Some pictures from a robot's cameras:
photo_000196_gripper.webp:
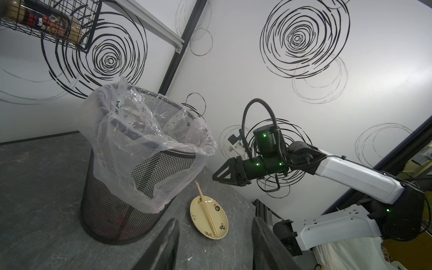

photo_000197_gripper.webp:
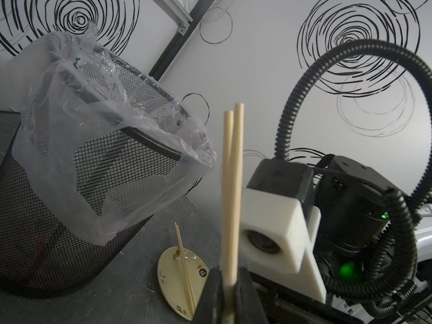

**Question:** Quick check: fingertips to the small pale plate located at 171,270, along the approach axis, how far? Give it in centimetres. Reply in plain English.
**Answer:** Roughly 25.3 centimeters.

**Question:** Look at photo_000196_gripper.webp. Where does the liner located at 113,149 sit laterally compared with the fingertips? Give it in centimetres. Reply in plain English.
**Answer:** For the liner located at 113,149: 13.7 centimeters left.

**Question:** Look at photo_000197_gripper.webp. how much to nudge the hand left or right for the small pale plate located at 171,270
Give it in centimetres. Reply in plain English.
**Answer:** Best guess: 11.5 centimeters left.

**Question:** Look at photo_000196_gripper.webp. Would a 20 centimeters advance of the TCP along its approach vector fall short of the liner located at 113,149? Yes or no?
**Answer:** no

